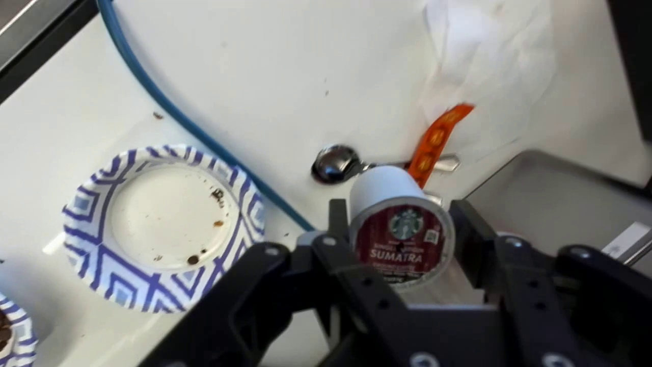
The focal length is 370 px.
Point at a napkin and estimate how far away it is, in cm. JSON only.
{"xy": [489, 71], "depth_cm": 37.1}
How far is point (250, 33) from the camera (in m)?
0.298
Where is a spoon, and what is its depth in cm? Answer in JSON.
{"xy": [336, 162], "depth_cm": 33.9}
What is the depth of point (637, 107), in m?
0.451
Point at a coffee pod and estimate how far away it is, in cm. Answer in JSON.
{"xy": [397, 229], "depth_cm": 15.8}
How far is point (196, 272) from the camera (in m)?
0.351
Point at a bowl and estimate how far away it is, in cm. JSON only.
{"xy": [163, 219], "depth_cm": 33.0}
